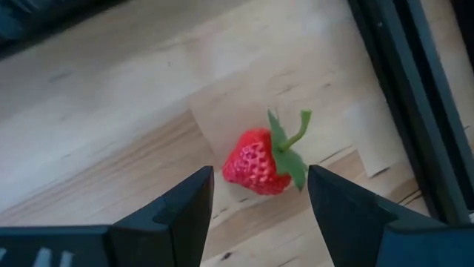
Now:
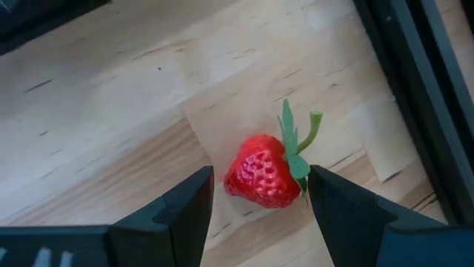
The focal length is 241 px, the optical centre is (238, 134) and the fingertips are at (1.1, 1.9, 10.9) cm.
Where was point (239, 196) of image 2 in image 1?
[235, 182]
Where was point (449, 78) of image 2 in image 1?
[435, 84]
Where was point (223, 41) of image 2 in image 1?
[228, 40]
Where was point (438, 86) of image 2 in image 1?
[424, 90]
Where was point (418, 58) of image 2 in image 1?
[405, 63]
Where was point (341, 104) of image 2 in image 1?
[335, 103]
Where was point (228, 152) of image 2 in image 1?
[228, 141]
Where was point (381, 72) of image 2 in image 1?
[374, 74]
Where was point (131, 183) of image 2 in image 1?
[139, 167]
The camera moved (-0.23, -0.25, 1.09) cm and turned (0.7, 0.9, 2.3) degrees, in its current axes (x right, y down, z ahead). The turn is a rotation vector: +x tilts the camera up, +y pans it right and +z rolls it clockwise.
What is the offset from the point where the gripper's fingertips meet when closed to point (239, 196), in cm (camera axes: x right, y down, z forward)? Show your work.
Match in image 1: (235, 182)
Lens distortion: small
Without the rotation = (235, 182) rotated by (-0.7, -0.9, -2.3) degrees = (233, 185)
Parallax in y = 185 - 196 = -11 px
Pixels from centre = 185 - 134 = 51 px
Depth = (focal length · move down - pixels from centre · move ahead) / parallax = (241 · (-0.25) - 51 · 1.09) / (-11) = (-60.25 - 55.59) / (-11) = -115.84 / (-11) = 10.5 cm
Right of the camera = (x - centre x) · depth / focal length = (239 - 238) · 10.5 / 241 = 0.0 cm
Down from the camera = (y - centre y) · depth / focal length = (196 - 134) · 10.5 / 241 = 2.7 cm
From the fingertips = (right, down, depth) - fingertips = (0.0, 2.7, 10.5) - (1.1, 1.9, 10.9) = (-1.1, 0.8, -0.4) cm
Between the fingers? yes
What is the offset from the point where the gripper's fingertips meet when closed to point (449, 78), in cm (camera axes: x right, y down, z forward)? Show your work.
Match in image 1: (435, 84)
Lens distortion: small
Without the rotation = (435, 84) rotated by (-0.7, -0.9, -2.3) degrees = (426, 80)
Parallax in x = 426 - 449 = -23 px
Pixels from centre = 426 - 238 = 188 px
Depth = (focal length · move right - pixels from centre · move ahead) / parallax = (241 · (-0.23) - 188 · 1.09) / (-23) = (-55.43 - 204.92) / (-23) = -260.35 / (-23) = 11.3 cm
Right of the camera = (x - centre x) · depth / focal length = (449 - 238) · 11.3 / 241 = 9.9 cm
Down from the camera = (y - centre y) · depth / focal length = (78 - 134) · 11.3 / 241 = -2.6 cm
From the fingertips = (right, down, depth) - fingertips = (9.9, -2.6, 11.3) - (1.1, 1.9, 10.9) = (8.8, -4.5, 0.4) cm
Between the fingers? no
